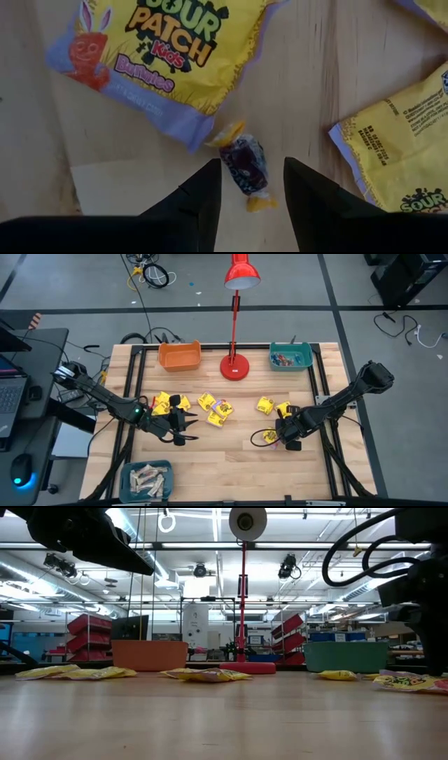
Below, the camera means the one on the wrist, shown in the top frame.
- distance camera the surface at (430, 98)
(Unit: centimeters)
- About 11.0 centimeters
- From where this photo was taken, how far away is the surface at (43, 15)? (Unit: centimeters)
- About 9.6 centimeters
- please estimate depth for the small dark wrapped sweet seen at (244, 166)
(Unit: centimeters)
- About 10.7 centimeters
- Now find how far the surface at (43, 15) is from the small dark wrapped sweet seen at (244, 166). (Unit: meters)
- About 0.110 meters
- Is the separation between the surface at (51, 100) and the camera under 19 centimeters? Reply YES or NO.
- YES
